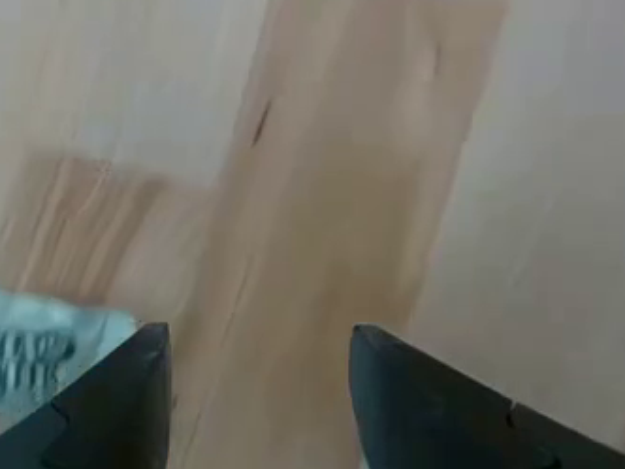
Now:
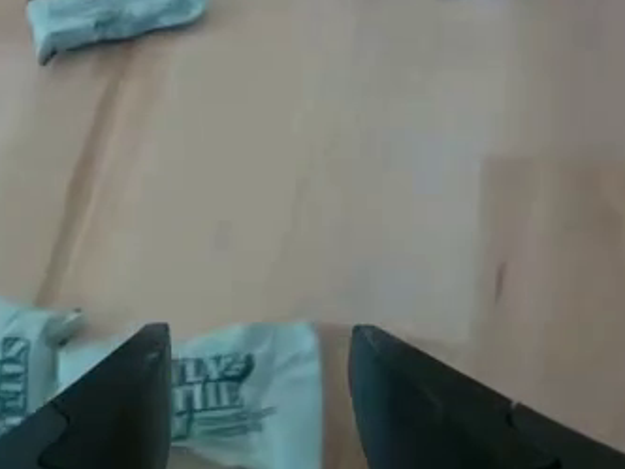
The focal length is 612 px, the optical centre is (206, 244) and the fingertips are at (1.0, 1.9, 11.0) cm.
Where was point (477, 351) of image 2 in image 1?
[221, 197]
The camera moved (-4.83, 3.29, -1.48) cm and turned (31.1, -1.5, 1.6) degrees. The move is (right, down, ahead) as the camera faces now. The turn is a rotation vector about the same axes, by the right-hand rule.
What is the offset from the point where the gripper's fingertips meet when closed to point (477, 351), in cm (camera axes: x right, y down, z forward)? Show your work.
Match in image 1: (221, 197)
Lens distortion: small
Corrected for the turn = (221, 197) rotated by (-31.1, 1.5, -1.6) degrees = (244, 551)
Disparity in x = 244 - 477 = -233 px
Pixels from centre = 244 - 206 = 38 px
Depth = (focal length * move right - pixels from centre * move ahead) / disparity = (612 * (-4.83) - 38 * (-1.48)) / (-233) = (-2955.96 - (-56.24)) / (-233) = -2899.72 / (-233) = 12.4 cm
Right of the camera = (x - centre x) * depth / focal length = (477 - 206) * 12.4 / 612 = 5.5 cm
Down from the camera = (y - centre y) * depth / focal length = (351 - 244) * 12.4 / 612 = 2.2 cm
From the fingertips = (right, down, depth) - fingertips = (5.5, 2.2, 12.4) - (1.0, 1.9, 11.0) = (4.5, 0.3, 1.4) cm
Between the fingers? maybe
